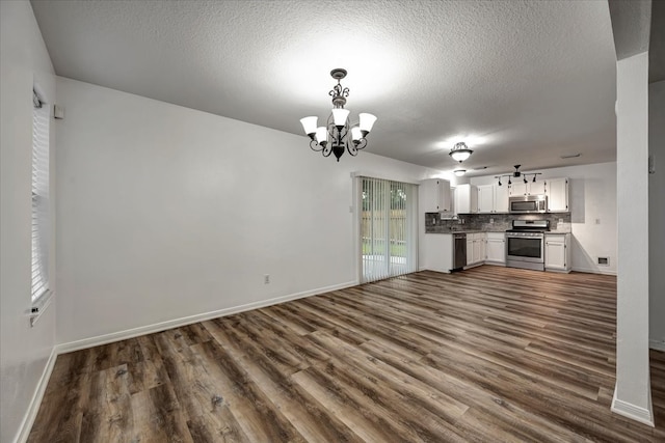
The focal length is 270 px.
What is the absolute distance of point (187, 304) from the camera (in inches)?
128

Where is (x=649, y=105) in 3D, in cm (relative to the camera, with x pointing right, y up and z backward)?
(302, 111, -259)

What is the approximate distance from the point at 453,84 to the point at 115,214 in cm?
364

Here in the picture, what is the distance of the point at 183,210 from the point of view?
3213 millimetres

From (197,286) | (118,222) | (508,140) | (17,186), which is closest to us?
(17,186)

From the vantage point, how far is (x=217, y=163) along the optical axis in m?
3.46

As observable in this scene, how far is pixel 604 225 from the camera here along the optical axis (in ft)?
20.4

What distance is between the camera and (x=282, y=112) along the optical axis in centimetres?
337

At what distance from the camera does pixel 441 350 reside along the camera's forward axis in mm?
2576

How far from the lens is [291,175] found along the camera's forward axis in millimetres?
4203

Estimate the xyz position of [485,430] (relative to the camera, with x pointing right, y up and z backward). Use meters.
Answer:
(0.89, -1.22, -1.59)

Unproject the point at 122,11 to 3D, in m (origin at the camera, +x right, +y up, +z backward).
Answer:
(-1.36, 1.36, -1.76)

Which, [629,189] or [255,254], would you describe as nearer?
[629,189]

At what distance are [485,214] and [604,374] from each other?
21.7 feet

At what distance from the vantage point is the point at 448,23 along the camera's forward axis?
6.06 ft

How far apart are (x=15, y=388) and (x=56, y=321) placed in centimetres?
131

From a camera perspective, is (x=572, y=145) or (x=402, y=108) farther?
(x=572, y=145)

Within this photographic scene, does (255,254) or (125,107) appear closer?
(125,107)

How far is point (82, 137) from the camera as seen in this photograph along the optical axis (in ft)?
8.64

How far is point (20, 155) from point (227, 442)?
2061 millimetres

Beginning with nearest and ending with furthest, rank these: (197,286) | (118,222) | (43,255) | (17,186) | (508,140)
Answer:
(17,186)
(43,255)
(118,222)
(197,286)
(508,140)

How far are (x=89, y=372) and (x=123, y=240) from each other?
1.22m

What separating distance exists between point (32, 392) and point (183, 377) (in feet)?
2.86
